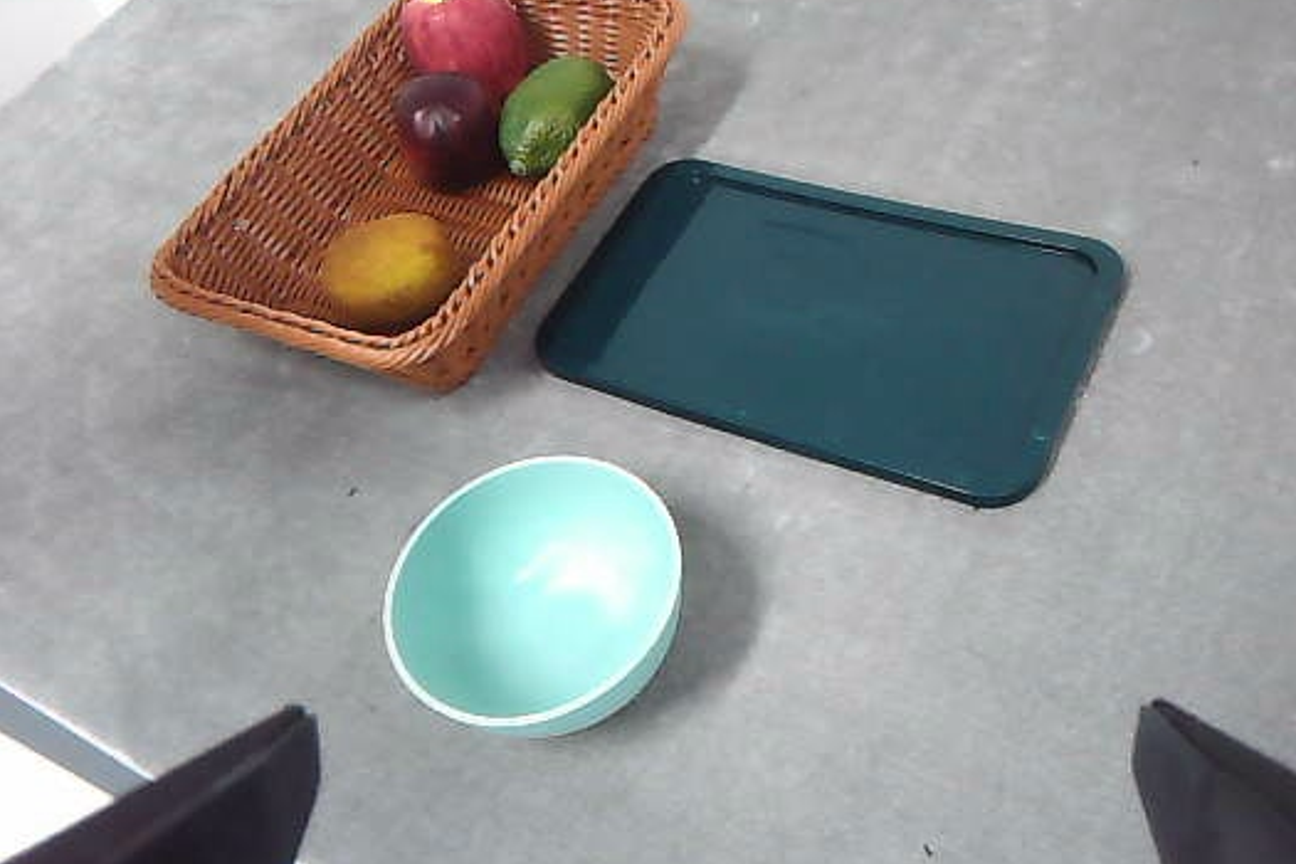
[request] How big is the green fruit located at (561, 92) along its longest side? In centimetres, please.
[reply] 7.2 centimetres
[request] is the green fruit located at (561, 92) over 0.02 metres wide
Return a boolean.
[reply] True
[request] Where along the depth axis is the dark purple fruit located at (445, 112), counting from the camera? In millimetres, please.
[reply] 607 millimetres
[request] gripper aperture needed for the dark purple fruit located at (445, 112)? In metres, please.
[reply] 0.054 metres
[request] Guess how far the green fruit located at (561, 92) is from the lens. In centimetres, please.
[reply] 60.4 centimetres
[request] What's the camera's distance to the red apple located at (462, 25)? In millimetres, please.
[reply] 635 millimetres
